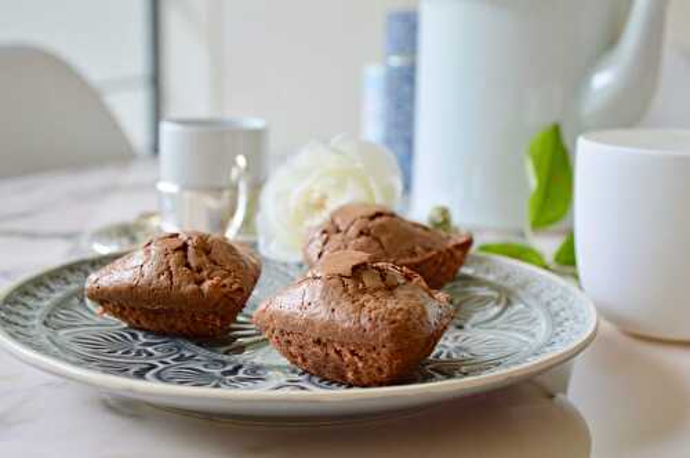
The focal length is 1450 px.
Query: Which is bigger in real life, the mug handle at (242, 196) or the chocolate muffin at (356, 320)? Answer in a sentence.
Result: In the comparison of the mug handle at (242, 196) and the chocolate muffin at (356, 320), the larger is the chocolate muffin.
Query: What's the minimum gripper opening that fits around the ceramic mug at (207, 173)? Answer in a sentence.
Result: The real-world width of the ceramic mug at (207, 173) is close to 6.6cm.
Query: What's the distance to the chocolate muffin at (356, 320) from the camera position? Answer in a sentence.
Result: The estimated depth of the chocolate muffin at (356, 320) from the camera is 55.3cm.
